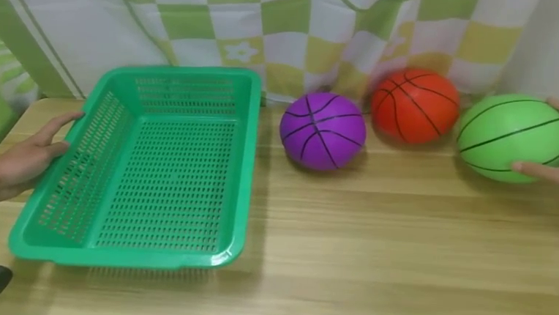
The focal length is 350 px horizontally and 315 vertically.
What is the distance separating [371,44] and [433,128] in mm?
165

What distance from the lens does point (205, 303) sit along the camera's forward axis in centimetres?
46.4

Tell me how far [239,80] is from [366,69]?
0.204 metres

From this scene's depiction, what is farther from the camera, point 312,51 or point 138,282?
point 312,51

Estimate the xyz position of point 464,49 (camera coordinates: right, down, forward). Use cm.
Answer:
(28.0, -18.1, 52.6)

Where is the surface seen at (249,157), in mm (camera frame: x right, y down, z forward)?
(-40, -1, 472)

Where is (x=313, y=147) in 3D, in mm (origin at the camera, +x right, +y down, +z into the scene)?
(47, -16, 497)

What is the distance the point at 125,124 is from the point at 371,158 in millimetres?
426

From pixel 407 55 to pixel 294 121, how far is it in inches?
8.78

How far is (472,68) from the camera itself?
21.87 inches

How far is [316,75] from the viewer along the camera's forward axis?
0.574 m

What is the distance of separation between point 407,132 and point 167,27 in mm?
400

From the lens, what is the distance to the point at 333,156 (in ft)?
1.633

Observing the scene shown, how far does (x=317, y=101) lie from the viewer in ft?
1.632

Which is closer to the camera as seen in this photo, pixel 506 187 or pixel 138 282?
pixel 138 282

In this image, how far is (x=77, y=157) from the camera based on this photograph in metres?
0.495

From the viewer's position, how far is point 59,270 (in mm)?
488

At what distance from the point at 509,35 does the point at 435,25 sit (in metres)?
0.099

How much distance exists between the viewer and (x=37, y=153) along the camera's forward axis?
0.421 meters

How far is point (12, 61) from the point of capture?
63.1 cm

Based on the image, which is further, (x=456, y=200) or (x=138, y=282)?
(x=456, y=200)
